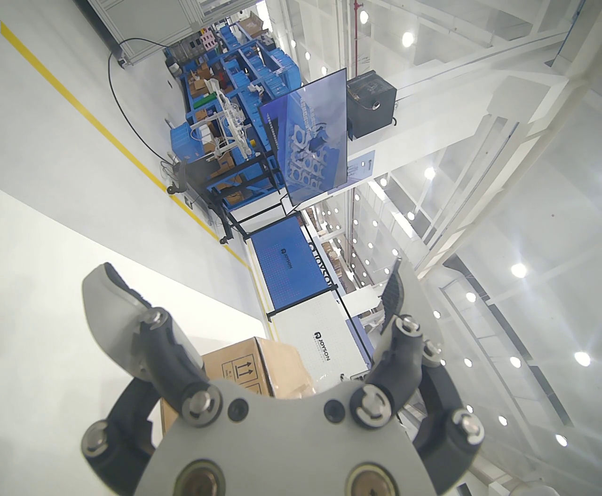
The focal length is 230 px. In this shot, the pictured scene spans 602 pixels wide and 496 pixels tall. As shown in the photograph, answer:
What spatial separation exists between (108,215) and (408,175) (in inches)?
219.03

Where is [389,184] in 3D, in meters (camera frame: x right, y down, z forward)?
(2.555, -1.691, 5.598)

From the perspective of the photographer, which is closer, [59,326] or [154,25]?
[59,326]

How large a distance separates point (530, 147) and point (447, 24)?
256.7 centimetres

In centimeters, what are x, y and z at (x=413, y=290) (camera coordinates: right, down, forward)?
(5.5, 1.7, 9.7)

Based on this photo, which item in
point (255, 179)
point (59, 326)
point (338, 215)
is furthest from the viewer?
point (338, 215)

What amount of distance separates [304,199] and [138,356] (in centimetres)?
310.9

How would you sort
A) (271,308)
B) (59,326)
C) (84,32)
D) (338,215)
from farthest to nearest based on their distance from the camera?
(338,215) > (271,308) > (84,32) > (59,326)

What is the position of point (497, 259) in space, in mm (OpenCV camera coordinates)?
(4442, 167, 4557)

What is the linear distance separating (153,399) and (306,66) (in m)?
7.037

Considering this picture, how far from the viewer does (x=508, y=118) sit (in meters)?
3.165

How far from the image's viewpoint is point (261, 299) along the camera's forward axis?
3.528 m

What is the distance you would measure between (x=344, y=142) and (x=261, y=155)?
94.0 centimetres

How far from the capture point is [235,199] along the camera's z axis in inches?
130.01

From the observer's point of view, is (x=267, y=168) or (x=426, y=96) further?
(x=426, y=96)

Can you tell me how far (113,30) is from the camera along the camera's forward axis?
1776mm

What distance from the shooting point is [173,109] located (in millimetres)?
3108

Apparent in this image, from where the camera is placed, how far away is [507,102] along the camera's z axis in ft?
9.990

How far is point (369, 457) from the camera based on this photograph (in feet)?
0.165

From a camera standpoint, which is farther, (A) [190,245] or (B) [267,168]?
(B) [267,168]

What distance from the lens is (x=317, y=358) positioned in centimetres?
296.9

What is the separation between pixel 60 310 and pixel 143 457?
262 mm

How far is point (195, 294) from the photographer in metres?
0.528
